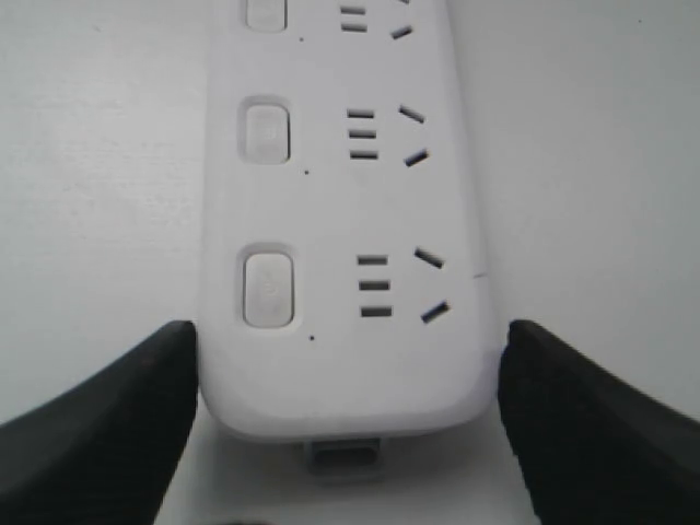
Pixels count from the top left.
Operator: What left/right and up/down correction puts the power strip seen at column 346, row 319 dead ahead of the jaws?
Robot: 0.1 inches to the left and 0.5 inches up
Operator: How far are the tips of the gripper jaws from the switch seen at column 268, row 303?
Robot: 1.0 inches
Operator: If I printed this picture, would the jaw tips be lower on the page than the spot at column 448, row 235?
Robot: yes
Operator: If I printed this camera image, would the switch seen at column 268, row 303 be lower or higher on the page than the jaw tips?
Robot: higher
